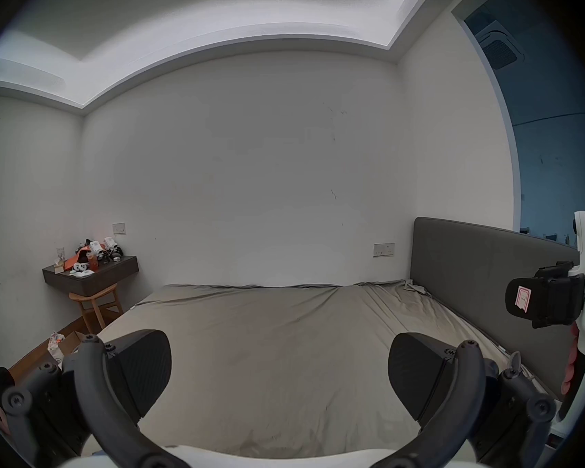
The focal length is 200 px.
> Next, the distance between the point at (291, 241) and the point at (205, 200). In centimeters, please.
roughly 67.2 centimeters
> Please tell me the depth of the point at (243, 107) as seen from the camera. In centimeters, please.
Estimated at 118.1 centimeters.
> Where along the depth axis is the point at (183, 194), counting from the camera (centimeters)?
Somewhere near 125.7 centimeters.
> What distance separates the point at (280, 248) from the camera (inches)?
I'd estimate 52.7 inches.
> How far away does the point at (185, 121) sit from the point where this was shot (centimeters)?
I'd estimate 117.4 centimeters.
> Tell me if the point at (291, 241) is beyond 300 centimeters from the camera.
No.
